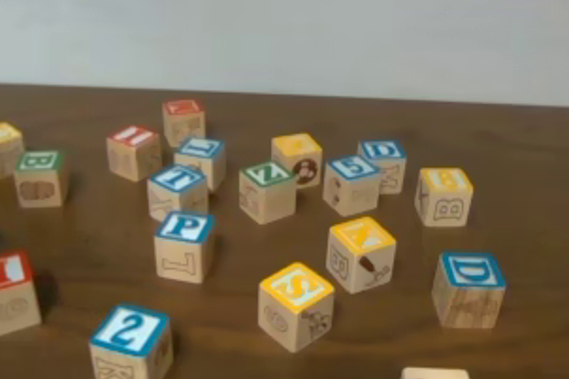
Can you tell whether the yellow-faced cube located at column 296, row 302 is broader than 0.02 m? yes
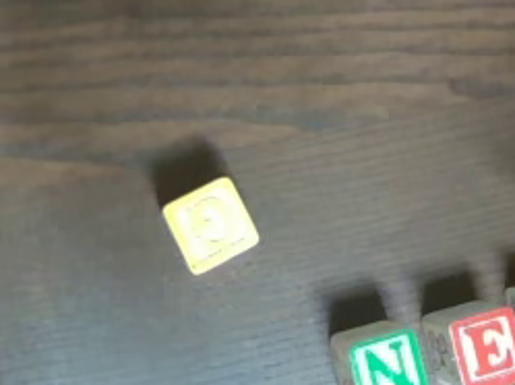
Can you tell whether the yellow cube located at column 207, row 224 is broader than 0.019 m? yes
